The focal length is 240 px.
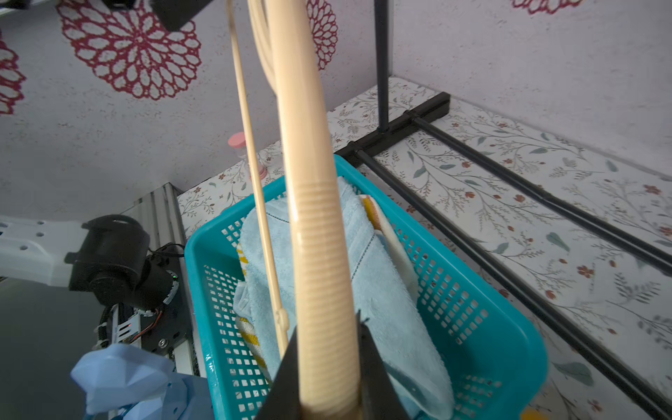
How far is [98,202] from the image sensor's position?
1.832ft

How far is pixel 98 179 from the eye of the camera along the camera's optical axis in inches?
21.07

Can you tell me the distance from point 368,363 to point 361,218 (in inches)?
8.17

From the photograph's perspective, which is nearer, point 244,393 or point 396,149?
point 244,393

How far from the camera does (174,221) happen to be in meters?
0.526

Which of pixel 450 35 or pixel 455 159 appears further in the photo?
pixel 450 35

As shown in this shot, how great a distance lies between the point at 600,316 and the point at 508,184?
8.25 inches

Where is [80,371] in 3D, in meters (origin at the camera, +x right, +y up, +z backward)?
(-0.133, -0.081, -0.123)

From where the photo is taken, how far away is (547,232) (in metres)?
0.353

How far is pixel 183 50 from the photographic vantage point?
1.635 feet

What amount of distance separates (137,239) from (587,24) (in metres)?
0.776

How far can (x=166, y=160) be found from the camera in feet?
1.932

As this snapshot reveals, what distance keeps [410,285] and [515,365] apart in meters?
0.112

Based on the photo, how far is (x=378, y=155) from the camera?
532mm

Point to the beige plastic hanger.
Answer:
[319, 254]

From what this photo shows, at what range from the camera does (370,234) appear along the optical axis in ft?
0.878

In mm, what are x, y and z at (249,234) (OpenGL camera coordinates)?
(-120, -38, -336)

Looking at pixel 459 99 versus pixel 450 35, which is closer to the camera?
pixel 450 35
